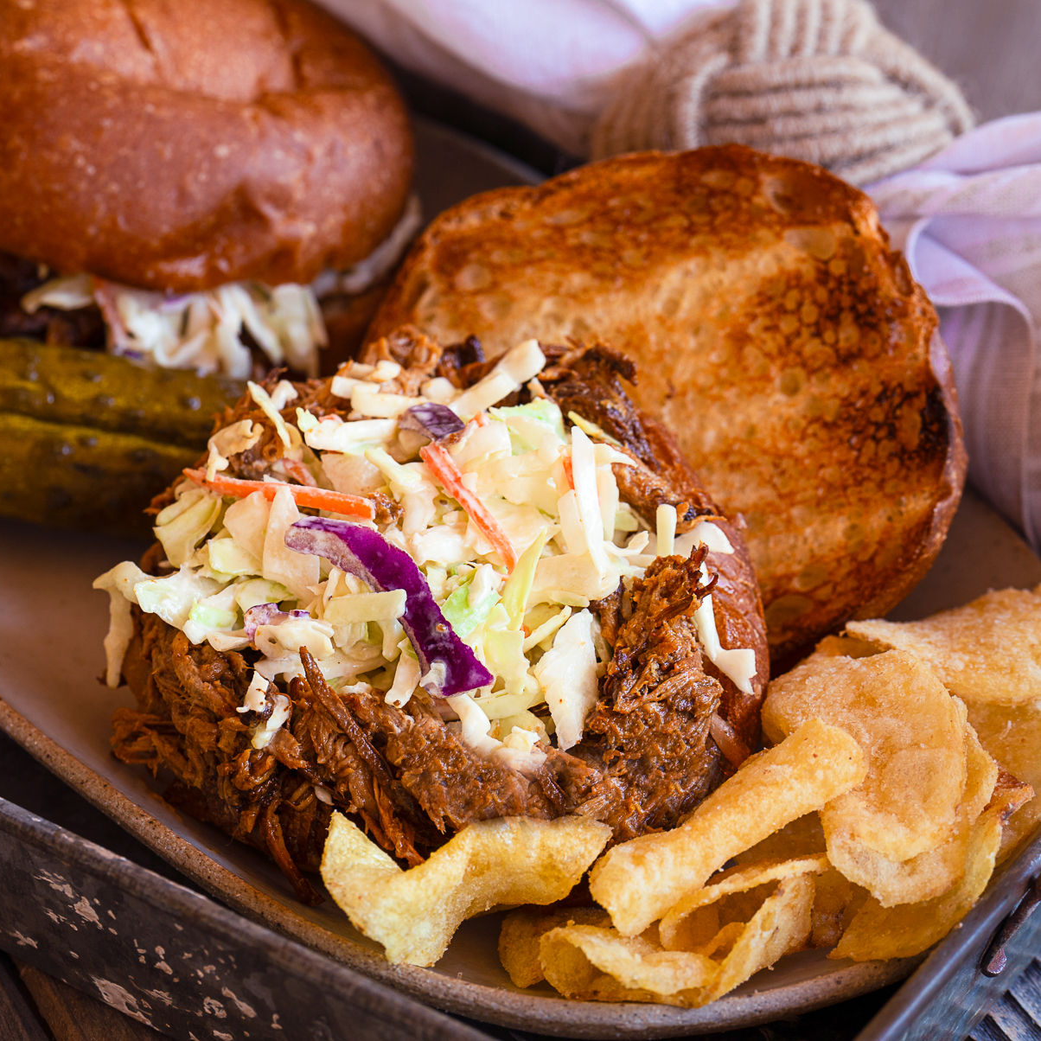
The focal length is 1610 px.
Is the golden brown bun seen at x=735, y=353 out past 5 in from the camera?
yes

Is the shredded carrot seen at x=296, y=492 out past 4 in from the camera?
yes

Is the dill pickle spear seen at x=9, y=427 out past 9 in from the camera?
yes

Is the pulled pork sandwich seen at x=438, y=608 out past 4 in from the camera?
yes

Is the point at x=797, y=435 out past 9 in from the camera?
yes

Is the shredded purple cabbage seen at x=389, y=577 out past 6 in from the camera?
yes

